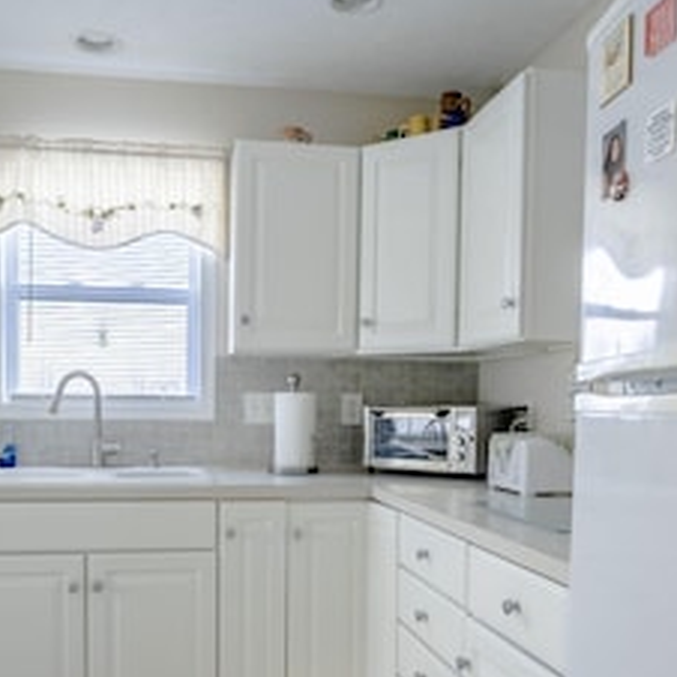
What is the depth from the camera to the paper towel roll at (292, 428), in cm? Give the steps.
Edges: (295, 390), (294, 475)
Real span parallel to the image plane ≈ 30.2 cm
Span in the image = sqrt((295 - 294)^2 + (475 - 390)^2) = 85 px
Focal length ≈ 780 px
Distance from the camera = focal length * real span / span in the image = 780 * 30.2 / 85 = 277.1 cm
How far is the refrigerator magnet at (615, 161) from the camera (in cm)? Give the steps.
Edges: (616, 122), (616, 202)
Real span parallel to the image plane ≈ 10.0 cm
Span in the image = 202 - 122 = 80 px
Distance from the camera = focal length * real span / span in the image = 780 * 10.0 / 80 = 97.5 cm
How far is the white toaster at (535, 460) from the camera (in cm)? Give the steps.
Edges: (487, 464), (573, 464)
Real span parallel to the image plane ≈ 23.6 cm
Span in the image = 573 - 487 = 86 px
Distance from the camera = focal length * real span / span in the image = 780 * 23.6 / 86 = 214.0 cm
